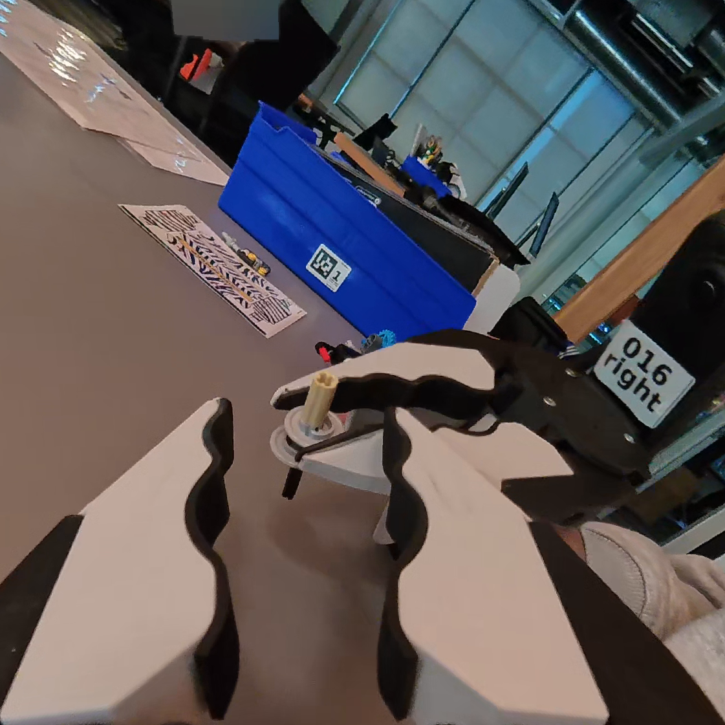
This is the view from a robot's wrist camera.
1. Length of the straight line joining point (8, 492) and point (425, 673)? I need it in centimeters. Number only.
15.5
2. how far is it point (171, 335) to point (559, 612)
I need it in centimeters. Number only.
27.7
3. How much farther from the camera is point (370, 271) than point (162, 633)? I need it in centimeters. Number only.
49.3
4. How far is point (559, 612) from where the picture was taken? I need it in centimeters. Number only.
7.3
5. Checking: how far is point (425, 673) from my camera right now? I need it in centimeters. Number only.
6.4
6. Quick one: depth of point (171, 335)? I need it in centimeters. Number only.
30.5
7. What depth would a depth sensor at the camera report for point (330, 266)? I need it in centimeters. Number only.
56.6
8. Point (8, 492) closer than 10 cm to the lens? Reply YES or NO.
NO
